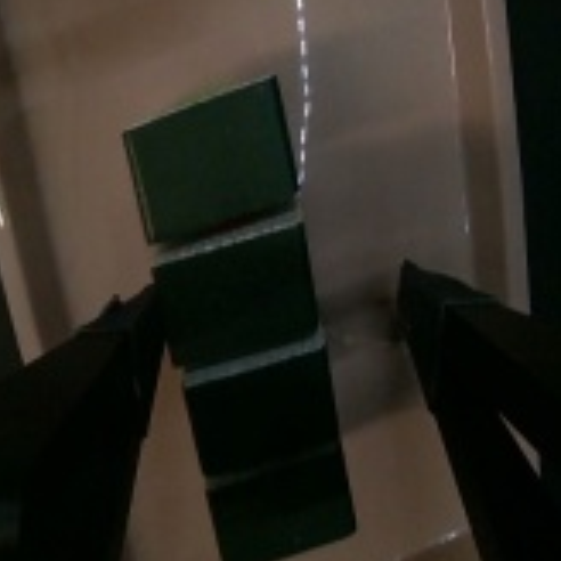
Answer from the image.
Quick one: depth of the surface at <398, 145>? 16.7 cm.
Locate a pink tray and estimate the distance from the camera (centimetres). <107, 8>, 15.0 cm
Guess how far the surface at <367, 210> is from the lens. 17.1 cm.
